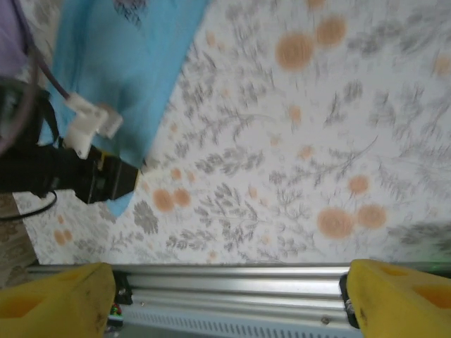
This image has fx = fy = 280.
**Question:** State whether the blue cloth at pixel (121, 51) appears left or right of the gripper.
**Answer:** left

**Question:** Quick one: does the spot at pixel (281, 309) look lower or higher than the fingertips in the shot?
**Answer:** lower

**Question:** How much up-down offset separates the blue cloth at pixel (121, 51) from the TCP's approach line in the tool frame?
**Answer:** up by 5.9 cm

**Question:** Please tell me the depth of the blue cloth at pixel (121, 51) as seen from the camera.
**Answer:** 40.7 cm

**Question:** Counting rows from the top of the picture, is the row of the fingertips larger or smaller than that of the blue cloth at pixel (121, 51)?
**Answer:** larger

